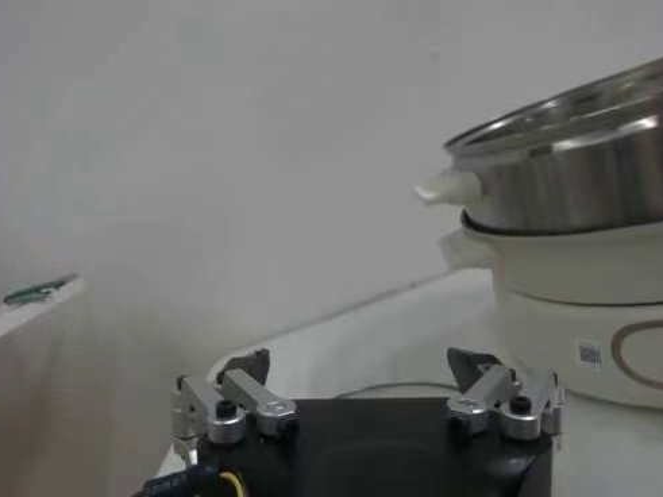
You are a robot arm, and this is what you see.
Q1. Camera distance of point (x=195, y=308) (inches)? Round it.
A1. approx. 29 in

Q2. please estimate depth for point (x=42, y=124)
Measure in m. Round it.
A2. approx. 0.67 m

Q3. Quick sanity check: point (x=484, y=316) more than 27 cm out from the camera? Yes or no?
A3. yes

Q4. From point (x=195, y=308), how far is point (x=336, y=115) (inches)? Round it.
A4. approx. 15 in

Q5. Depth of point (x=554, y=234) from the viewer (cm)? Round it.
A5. approx. 30 cm

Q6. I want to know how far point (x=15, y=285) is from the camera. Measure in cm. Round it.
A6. approx. 73 cm

